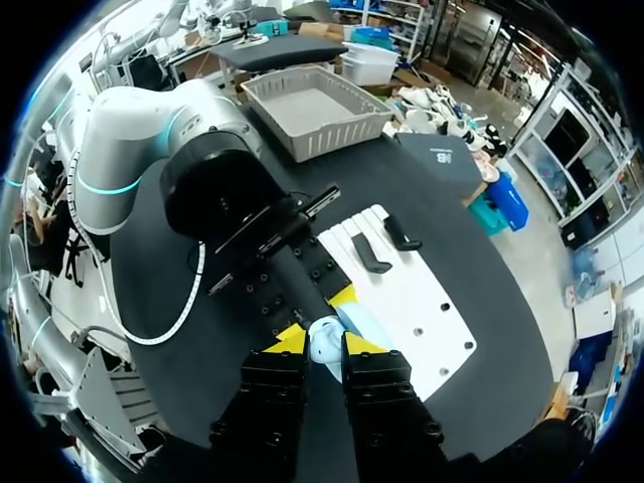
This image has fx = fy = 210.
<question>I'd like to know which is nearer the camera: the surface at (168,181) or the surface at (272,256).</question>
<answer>surface at (168,181)</answer>
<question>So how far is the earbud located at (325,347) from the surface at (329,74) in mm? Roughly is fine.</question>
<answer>651</answer>
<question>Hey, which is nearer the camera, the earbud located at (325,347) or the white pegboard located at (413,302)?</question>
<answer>earbud</answer>
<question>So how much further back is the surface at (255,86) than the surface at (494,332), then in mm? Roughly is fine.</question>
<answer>158</answer>
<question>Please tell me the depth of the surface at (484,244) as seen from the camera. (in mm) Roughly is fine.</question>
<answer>340</answer>
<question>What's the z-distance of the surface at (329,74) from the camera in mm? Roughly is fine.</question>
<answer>446</answer>
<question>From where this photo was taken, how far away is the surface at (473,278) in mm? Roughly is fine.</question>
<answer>311</answer>
